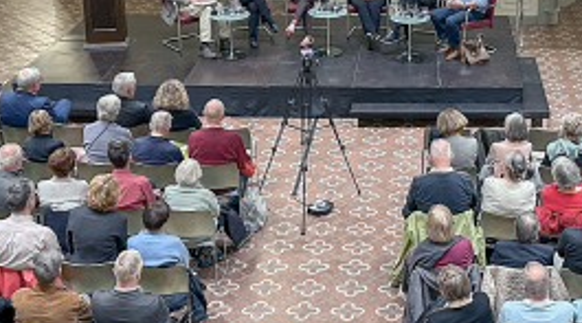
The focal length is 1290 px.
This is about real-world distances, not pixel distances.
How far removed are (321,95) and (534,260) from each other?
15.8 ft

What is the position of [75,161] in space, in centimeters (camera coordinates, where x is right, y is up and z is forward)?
(-149, 0, 903)

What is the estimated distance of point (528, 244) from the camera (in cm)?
761

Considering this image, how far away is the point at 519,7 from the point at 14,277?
25.3 feet

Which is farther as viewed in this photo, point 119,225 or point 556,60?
point 556,60

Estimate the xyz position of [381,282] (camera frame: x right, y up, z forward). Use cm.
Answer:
(65, -87, 928)

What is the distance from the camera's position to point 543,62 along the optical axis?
14.1 metres

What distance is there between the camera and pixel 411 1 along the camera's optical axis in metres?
13.4

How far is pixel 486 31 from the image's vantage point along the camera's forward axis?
14357mm

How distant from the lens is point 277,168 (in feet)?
37.6

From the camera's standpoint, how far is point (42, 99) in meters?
10.6

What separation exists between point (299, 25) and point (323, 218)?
4.51 m

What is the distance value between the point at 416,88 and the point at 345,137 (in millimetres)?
895

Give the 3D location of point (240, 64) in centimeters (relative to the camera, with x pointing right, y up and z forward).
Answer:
(-52, 100, 1337)

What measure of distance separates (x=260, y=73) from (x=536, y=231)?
235 inches

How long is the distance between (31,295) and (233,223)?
267 cm

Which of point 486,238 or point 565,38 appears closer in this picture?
point 486,238

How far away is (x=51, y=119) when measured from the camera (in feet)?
33.6

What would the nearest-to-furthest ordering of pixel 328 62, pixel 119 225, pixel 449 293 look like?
pixel 449 293
pixel 119 225
pixel 328 62

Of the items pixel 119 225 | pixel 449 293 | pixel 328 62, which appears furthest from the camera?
pixel 328 62

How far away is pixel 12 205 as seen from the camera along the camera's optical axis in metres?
7.80

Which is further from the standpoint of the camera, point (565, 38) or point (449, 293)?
point (565, 38)

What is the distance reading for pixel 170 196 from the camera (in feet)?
29.0
